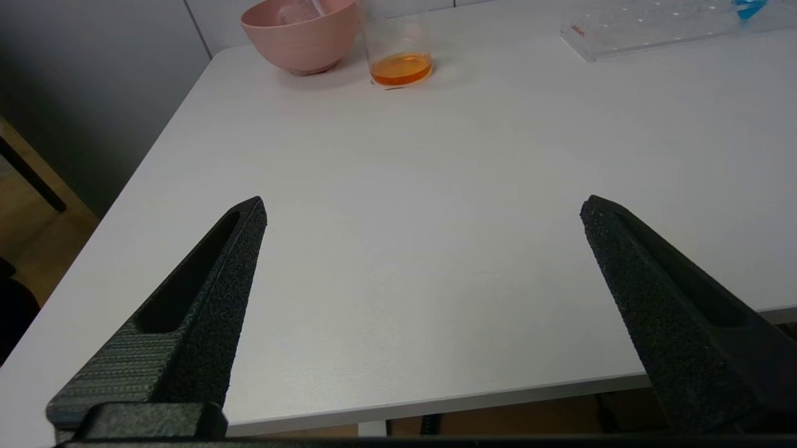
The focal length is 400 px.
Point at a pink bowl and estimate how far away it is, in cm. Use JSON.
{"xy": [306, 47], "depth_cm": 46.5}
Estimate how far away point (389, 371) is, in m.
0.23
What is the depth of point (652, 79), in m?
0.38
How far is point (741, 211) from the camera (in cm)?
26.3
